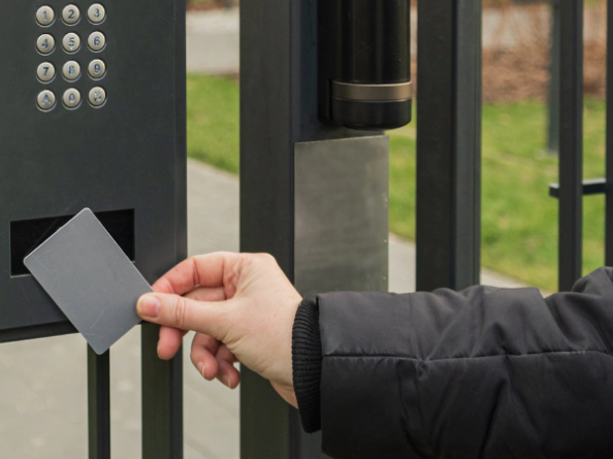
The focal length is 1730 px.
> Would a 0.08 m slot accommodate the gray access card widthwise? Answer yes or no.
yes
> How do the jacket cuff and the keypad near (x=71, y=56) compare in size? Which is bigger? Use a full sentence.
The larger object between the jacket cuff and the keypad near (x=71, y=56) turns out to be the jacket cuff.
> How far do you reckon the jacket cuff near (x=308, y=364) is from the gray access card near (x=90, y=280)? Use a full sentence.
The estimated distance from the gray access card near (x=90, y=280) to the jacket cuff near (x=308, y=364) is 0.16 m.
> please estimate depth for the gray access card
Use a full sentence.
The estimated depth of the gray access card from the camera is 1.22 m.
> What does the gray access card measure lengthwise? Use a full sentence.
The overall length of the gray access card works out to 0.09 m.
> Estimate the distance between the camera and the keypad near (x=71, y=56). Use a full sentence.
Seen from the camera, the keypad near (x=71, y=56) lies at a depth of 1.19 m.
